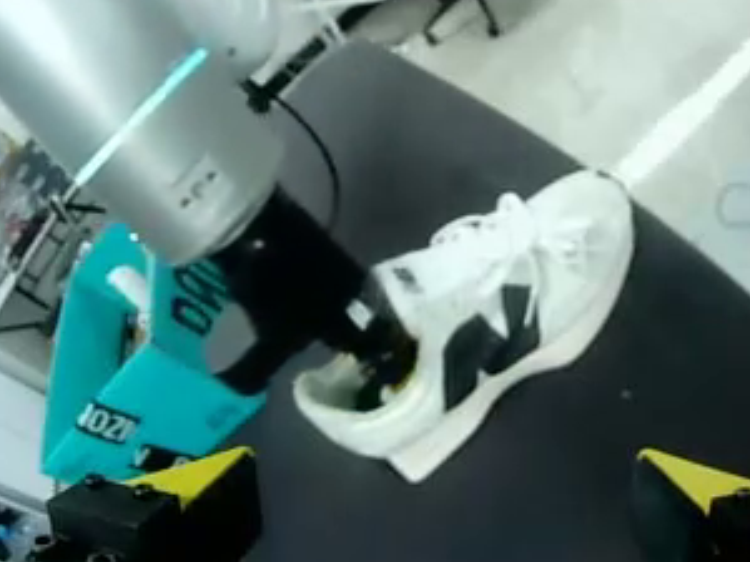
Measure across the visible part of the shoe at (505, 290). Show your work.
Actual size ≈ 28.3 cm
Opposite edges: (325, 433), (626, 195)
Size in pixels = √((626 − 325)² + (433 − 195)²) = 384 px
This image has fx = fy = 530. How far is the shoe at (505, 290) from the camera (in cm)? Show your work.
Depth = focal length × actual size ÷ size in pixels = 530 × 28.3 ÷ 384 = 39.1 cm
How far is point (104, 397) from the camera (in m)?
0.441
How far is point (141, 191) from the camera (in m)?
0.220
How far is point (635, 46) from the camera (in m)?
1.703
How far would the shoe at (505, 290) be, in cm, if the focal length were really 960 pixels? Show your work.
Depth = focal length × actual size ÷ size in pixels = 960 × 28.3 ÷ 384 = 70.8 cm
